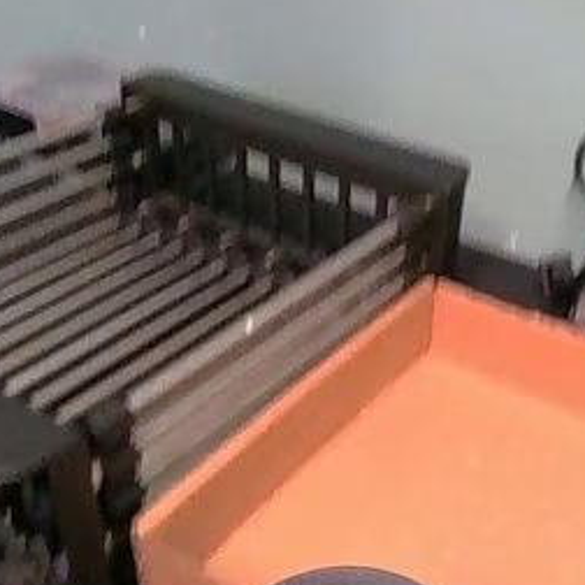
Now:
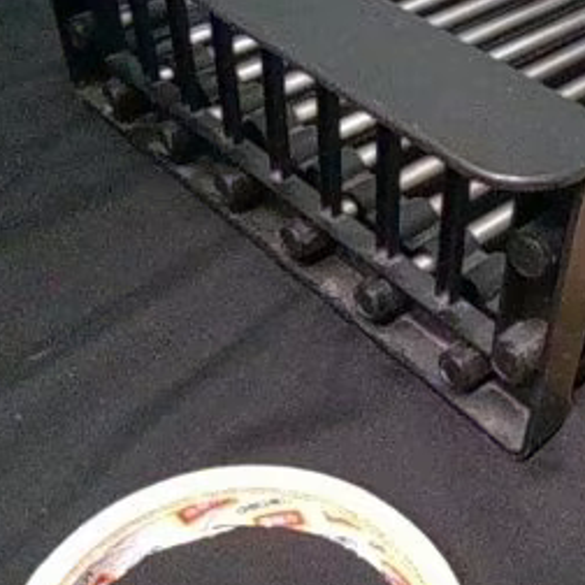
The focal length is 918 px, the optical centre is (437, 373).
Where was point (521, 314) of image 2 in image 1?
[56, 546]
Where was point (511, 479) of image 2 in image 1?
out of view
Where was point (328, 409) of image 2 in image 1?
out of view
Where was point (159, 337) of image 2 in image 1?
out of view
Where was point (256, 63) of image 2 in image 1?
out of view
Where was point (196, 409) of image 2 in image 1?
out of view
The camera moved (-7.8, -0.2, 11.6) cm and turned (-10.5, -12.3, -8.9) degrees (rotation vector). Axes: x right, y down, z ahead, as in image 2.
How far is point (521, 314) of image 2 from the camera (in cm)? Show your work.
Match in image 1: (56, 546)
Lens distortion: small
Corrected for the turn = (56, 546) rotated by (10.5, 12.3, 8.9) degrees = (266, 329)
Shift in x = 266 − 521 = -255 px
Pixels from centre = 266 − 437 = -171 px
Depth = (focal length × move right − pixels from centre × move ahead) ÷ shift = (918 × (-7.8) − (-171) × 11.6) ÷ (-255) = (-7160.4 − (-1983.6)) ÷ (-255) = -5176.8 ÷ (-255) = 20.3 cm
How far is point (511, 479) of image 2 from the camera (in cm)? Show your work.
Match in image 1: out of view, so can't triangulate
Depth ≈ 21.8 cm
